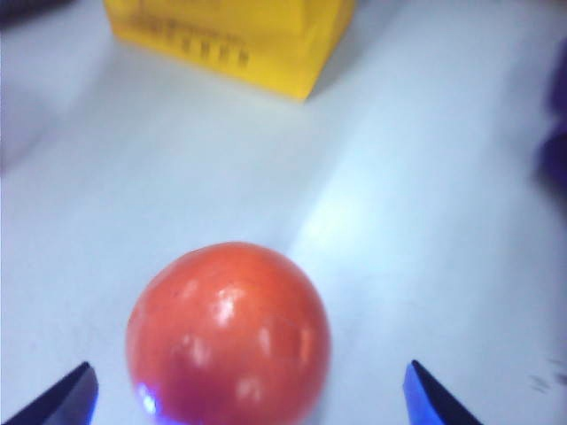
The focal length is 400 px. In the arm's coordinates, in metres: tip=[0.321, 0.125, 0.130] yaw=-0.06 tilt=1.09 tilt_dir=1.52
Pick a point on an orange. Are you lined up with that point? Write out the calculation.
Orange: at (229, 336)
Going straight down, the gripper lands at: (264, 392)
Offset right in the picture ≈ -0.013 m
Offset up in the picture ≈ 0.016 m
Picture right, in the arm's axes = (cos(yaw), sin(yaw)) = (cos(-0.06), sin(-0.06)) = (0.998, -0.060)
Picture up, in the arm's axes = (-sin(yaw), cos(yaw)) = (0.060, 0.998)
Move = offset right × picture right + offset up × picture up = -0.013 × (0.998, -0.060) + 0.016 × (0.060, 0.998) = (-0.012, 0.017) m
New position = tip + move = (0.321, 0.125) + (-0.012, 0.017) = (0.309, 0.142) m
Length of the move = √((-0.012)² + 0.017²) = 0.021 m
Lined up (within 0.02 m)? 0.021 ≥ 0.02, so no
